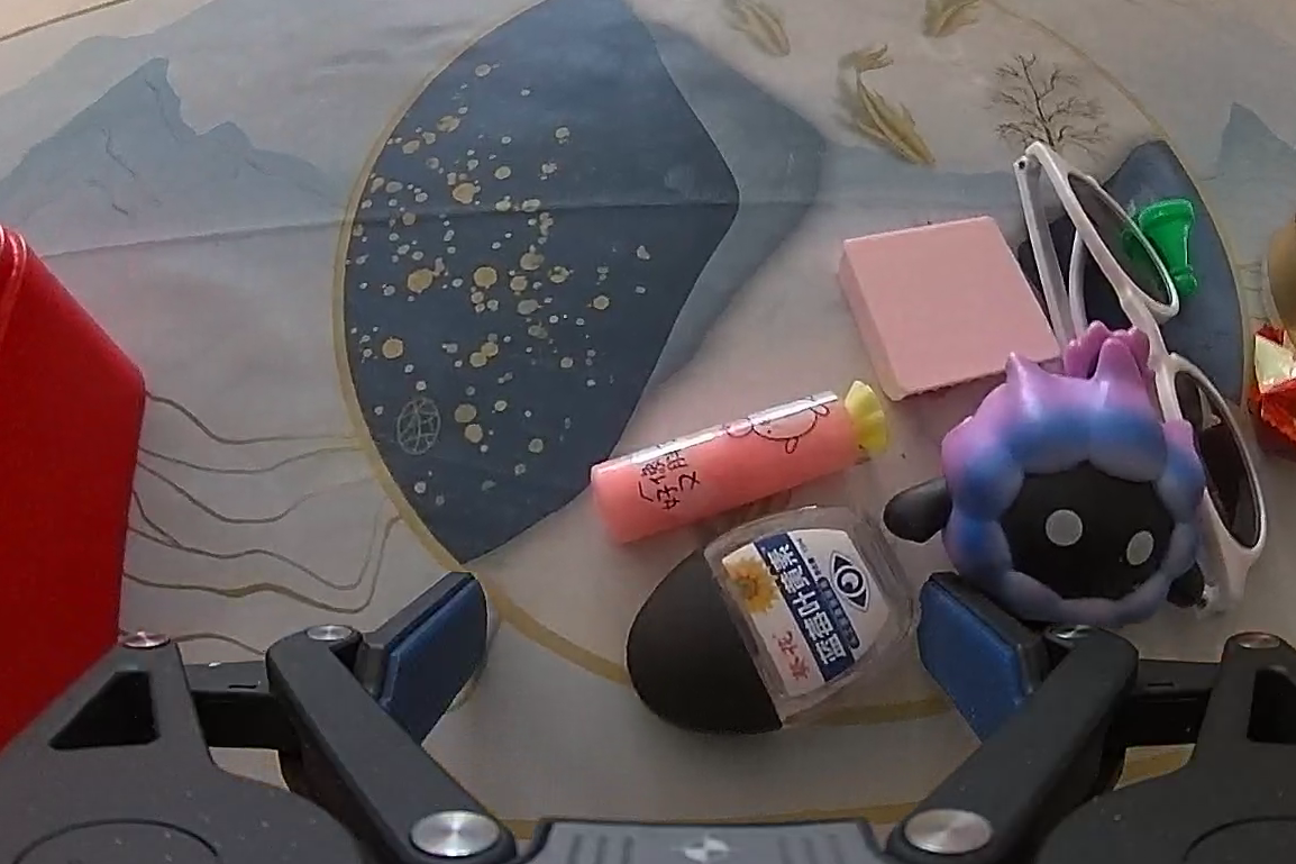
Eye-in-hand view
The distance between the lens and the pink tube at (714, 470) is 162 mm.
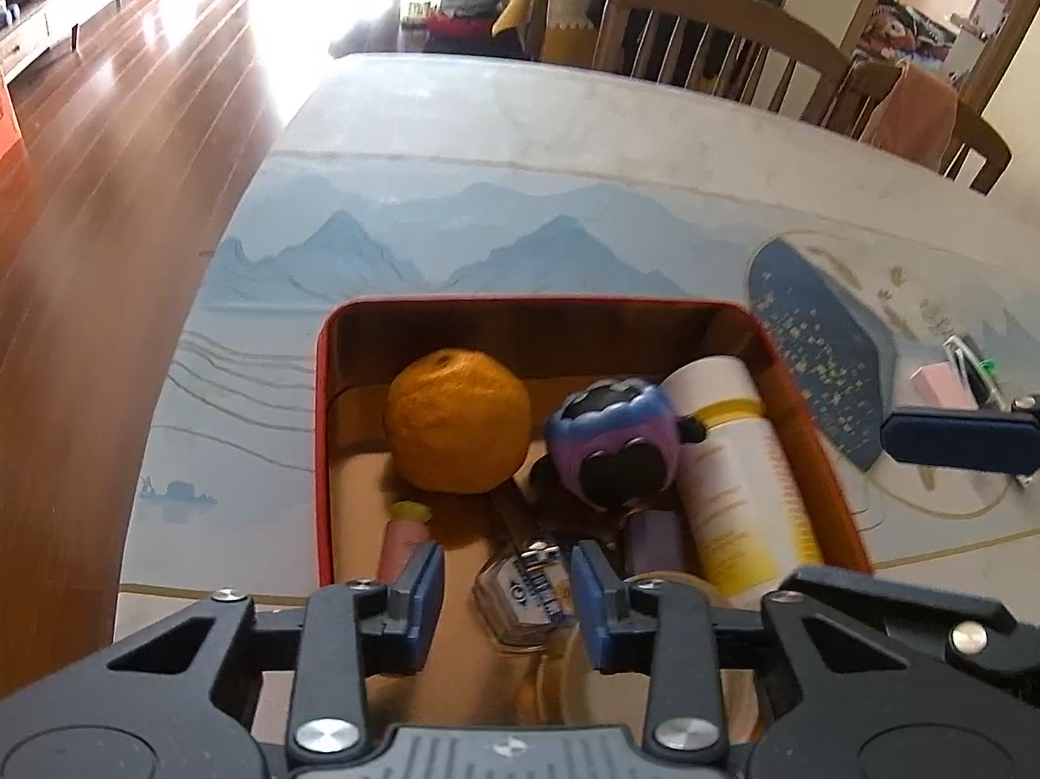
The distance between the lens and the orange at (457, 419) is 205 mm.
